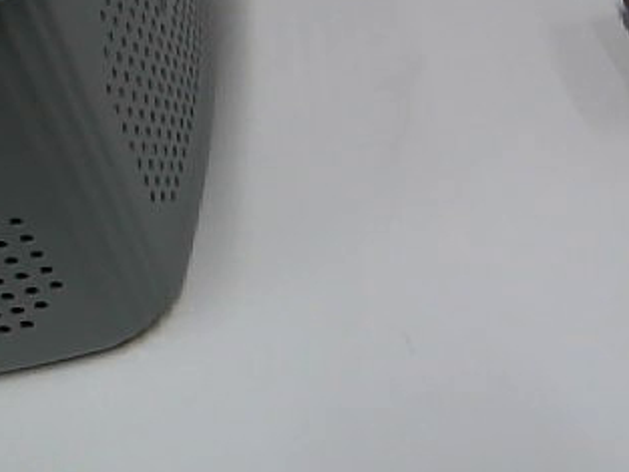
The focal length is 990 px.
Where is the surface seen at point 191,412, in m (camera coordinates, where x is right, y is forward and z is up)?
(-0.054, 0.441, -0.079)

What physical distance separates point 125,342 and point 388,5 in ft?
0.914

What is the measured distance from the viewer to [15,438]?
45.0 cm

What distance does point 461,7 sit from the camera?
608 millimetres

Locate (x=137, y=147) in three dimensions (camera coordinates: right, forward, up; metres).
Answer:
(-0.076, 0.438, 0.038)

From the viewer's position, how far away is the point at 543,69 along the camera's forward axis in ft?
1.823

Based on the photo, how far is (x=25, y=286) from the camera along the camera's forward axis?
42.5 cm

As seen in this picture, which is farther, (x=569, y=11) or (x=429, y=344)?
(x=569, y=11)

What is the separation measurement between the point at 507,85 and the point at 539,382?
199mm

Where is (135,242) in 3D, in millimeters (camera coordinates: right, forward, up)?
(-78, 438, -3)

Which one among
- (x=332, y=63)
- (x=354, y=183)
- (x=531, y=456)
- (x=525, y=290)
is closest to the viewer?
(x=531, y=456)

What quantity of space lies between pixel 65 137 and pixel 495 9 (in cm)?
31.6

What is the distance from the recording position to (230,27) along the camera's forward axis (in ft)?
2.090

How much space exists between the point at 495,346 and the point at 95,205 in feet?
0.595

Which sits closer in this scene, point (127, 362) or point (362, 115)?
point (127, 362)

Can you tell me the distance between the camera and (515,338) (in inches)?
17.15

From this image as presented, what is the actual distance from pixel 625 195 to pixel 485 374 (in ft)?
0.410

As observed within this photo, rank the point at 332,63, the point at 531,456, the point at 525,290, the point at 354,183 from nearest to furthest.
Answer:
the point at 531,456 → the point at 525,290 → the point at 354,183 → the point at 332,63

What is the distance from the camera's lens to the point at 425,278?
469 millimetres

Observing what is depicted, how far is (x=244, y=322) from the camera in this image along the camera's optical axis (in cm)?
47.1

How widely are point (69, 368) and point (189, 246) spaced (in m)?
0.086

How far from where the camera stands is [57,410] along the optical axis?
1.497 feet
